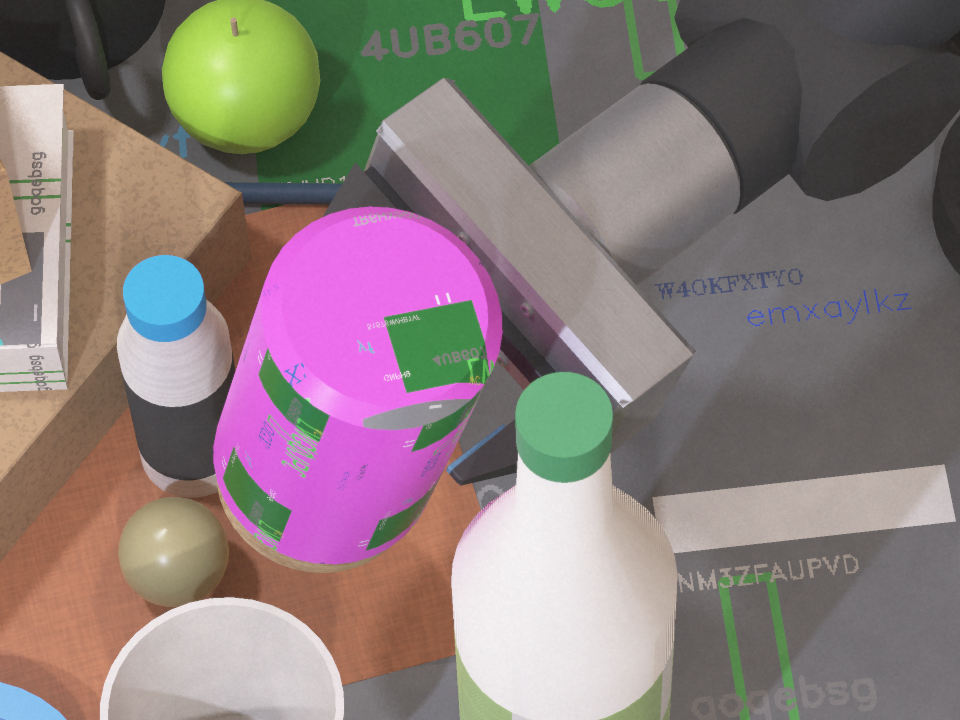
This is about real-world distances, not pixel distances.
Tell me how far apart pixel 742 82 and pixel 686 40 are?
0.067 metres

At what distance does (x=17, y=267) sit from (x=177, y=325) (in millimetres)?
84

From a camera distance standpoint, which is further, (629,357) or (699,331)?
(699,331)

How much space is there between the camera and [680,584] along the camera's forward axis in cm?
142.9

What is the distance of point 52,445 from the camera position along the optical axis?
56.10 inches

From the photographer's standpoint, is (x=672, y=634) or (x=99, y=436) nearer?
(x=672, y=634)

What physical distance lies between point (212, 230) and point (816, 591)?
0.914 ft

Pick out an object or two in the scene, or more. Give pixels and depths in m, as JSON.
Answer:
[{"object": "jar", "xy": [353, 386], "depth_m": 1.191}, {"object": "ball", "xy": [173, 551], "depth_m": 1.395}]

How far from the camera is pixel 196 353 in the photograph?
4.485 feet

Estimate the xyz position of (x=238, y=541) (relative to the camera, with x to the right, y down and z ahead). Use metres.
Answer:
(-0.095, 0.072, 1.442)

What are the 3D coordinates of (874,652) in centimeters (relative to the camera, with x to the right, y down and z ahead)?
(15.3, 11.3, 141.3)

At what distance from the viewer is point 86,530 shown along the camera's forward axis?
1.446m

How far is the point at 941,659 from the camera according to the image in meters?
1.411

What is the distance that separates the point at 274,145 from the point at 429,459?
30.8 cm

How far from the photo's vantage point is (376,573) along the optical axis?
1.434m

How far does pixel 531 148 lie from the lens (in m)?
1.530

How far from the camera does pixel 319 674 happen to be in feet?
4.412

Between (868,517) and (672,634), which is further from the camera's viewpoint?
(868,517)
